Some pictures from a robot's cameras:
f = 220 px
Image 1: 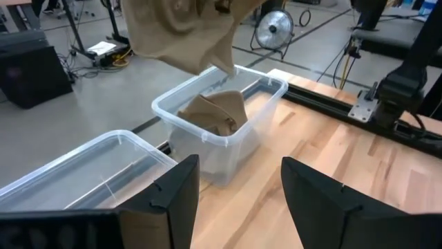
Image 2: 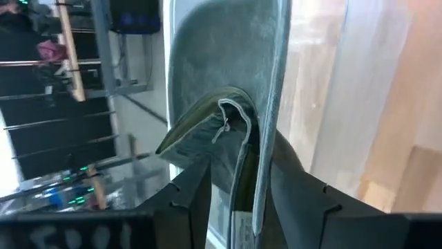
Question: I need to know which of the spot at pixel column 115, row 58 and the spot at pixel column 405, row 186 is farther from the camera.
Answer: spot at pixel column 115, row 58

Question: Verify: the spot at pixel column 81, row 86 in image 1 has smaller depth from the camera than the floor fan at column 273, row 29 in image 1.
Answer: Yes

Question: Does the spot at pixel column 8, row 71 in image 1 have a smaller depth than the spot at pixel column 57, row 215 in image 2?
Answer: No

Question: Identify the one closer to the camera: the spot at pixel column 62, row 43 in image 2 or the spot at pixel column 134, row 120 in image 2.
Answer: spot at pixel column 62, row 43 in image 2

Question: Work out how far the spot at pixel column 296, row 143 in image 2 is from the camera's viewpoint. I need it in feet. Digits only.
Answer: 1.0

